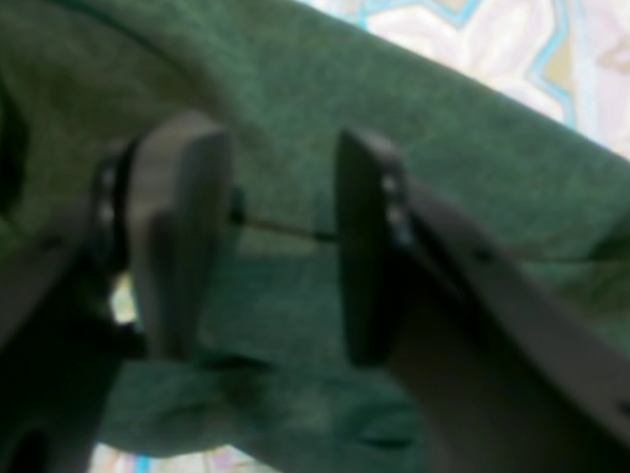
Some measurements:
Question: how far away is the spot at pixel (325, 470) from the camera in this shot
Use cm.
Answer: 20.5 cm, roughly.

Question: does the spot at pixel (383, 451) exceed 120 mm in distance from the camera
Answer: Yes

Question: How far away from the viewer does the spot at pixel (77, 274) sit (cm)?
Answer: Looks like 7.9 cm.

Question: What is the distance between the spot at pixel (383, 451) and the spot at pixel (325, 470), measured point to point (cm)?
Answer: They're about 2.1 cm apart.

